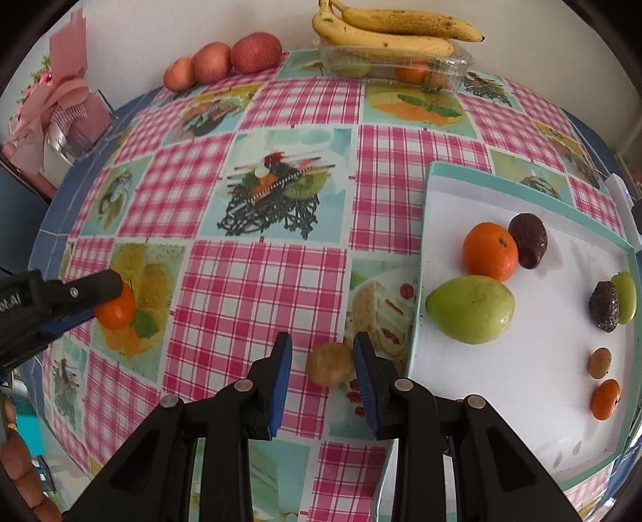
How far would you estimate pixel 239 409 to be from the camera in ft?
0.213

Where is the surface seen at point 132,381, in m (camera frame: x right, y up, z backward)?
(-0.154, -0.086, -0.144)

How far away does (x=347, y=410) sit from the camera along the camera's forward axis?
0.127 metres

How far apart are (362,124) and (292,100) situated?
88 mm

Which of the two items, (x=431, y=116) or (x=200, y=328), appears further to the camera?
(x=431, y=116)

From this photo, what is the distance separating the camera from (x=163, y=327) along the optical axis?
0.157m

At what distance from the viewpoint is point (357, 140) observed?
0.600 feet

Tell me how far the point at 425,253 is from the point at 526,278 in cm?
8.5

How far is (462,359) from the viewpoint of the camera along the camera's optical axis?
0.124 m

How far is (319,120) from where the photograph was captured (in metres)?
0.195

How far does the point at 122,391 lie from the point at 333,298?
0.196 meters

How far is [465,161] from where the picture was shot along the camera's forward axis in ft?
0.539

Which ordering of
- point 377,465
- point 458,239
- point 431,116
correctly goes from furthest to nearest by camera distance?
1. point 431,116
2. point 458,239
3. point 377,465

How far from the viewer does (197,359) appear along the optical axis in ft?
0.480

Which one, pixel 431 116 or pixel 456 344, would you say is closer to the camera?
pixel 456 344

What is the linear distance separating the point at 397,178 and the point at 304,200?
73mm

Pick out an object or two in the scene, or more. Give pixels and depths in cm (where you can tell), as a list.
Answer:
- smooth green pear-shaped fruit (472, 309): 10.2 cm
- clear plastic clamshell box (401, 64)

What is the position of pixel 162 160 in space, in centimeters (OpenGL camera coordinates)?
(-18.0, 13.2, -21.8)
